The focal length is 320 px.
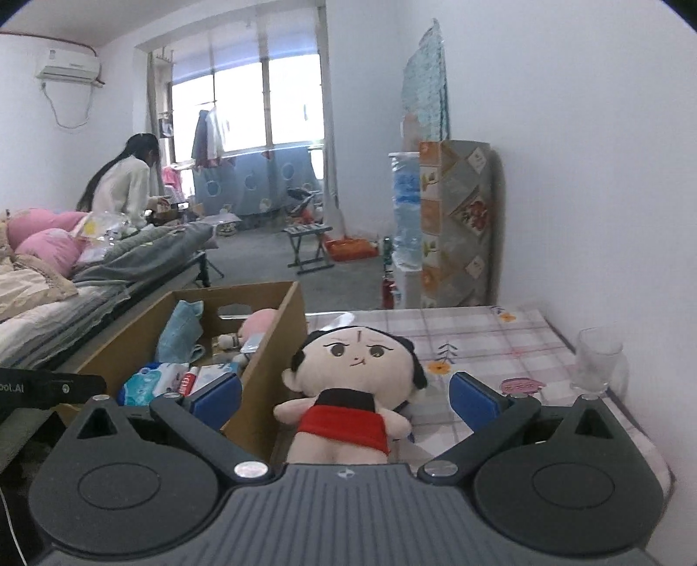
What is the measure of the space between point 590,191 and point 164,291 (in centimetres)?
138.0

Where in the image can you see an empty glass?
(595, 362)

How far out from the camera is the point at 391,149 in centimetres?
234.0

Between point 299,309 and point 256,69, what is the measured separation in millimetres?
3913

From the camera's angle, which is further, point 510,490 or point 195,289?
point 195,289

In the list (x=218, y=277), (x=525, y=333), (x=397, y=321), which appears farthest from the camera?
(x=218, y=277)

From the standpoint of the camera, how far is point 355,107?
2.25 m

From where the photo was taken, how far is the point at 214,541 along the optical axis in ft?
0.12

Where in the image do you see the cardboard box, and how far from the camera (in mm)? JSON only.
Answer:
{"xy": [279, 348], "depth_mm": 420}

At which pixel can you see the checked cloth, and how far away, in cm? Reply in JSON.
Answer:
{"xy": [501, 344], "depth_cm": 50.9}

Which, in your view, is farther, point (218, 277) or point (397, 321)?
point (218, 277)

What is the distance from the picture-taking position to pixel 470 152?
705mm

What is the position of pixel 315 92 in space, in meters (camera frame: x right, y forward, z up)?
(-0.361, 3.230, 2.407)

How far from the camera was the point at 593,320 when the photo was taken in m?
0.42

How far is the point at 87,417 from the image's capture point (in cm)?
6.2

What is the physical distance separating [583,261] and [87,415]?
0.62 meters

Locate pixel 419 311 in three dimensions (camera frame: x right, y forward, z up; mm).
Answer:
(146, 644, -23)

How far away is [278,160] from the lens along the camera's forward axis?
11.850 feet

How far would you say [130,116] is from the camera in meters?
2.29

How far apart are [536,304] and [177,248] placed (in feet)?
3.92
